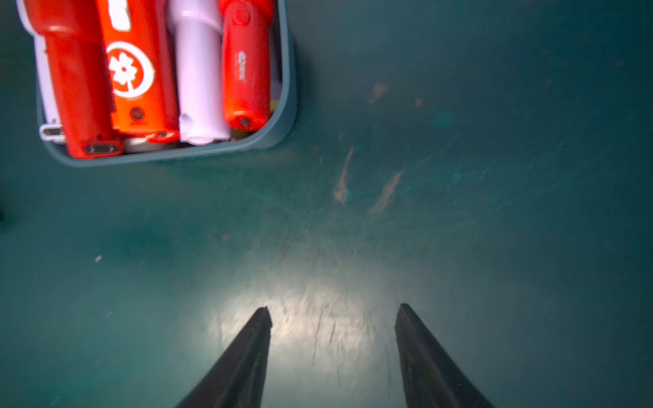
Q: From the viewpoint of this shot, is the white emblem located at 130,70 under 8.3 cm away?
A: No
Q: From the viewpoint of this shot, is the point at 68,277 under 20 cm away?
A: No
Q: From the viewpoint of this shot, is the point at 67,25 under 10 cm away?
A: No
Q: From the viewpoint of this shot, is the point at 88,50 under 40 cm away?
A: Yes
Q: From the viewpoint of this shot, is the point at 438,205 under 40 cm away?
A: Yes
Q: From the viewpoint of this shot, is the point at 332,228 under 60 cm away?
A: Yes
